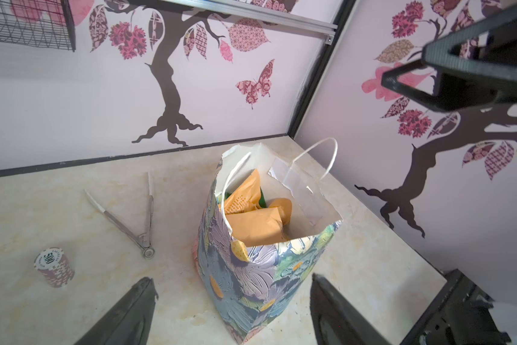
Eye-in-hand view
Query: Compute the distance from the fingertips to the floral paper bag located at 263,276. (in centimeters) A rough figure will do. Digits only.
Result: 16
